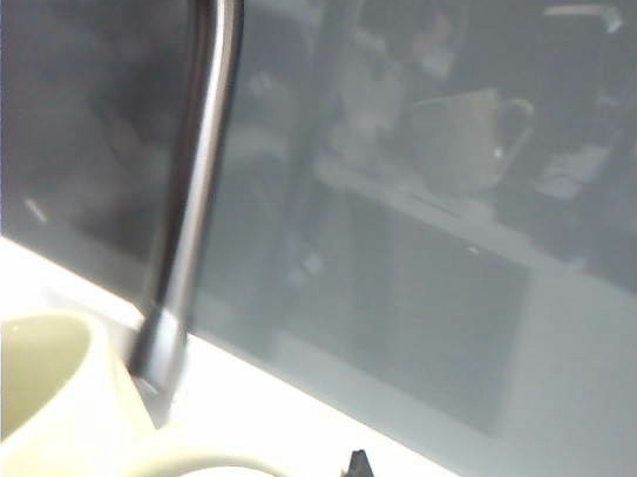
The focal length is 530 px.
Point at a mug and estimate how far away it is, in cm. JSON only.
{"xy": [465, 145], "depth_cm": 30.1}
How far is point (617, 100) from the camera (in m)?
0.274
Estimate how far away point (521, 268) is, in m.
0.323
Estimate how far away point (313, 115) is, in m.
0.320
